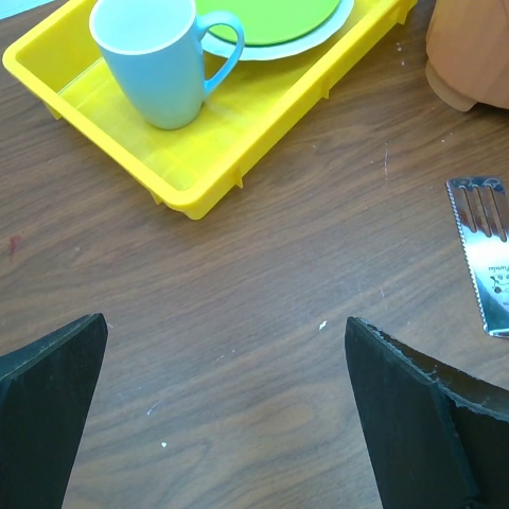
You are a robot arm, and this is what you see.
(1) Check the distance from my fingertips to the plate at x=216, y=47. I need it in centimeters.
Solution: 32.6 cm
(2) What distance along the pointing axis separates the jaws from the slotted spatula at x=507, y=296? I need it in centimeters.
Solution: 11.1 cm
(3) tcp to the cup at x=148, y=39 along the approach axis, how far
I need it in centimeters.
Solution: 27.9 cm
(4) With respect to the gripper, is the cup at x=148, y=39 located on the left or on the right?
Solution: Left
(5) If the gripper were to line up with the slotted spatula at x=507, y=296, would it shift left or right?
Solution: Right
